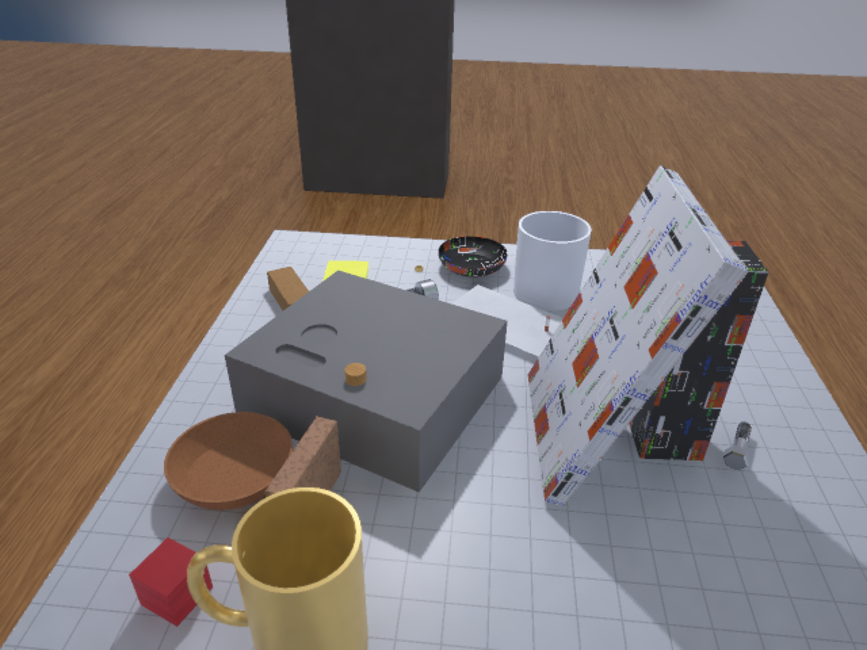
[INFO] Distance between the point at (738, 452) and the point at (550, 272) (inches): 11 inches
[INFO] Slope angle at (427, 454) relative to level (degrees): 90 deg
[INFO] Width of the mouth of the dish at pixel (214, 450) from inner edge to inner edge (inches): 4 inches
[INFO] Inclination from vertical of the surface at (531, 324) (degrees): 90 deg
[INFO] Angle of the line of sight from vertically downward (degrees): 56 deg
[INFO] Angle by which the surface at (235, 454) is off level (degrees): 0 deg
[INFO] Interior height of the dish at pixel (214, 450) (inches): 1 inch
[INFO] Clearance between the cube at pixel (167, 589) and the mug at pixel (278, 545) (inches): 1 inch
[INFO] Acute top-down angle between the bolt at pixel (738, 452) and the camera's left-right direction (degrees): 60 deg
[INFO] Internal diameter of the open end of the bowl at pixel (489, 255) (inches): 3 inches
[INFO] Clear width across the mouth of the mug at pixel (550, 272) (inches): 3 inches
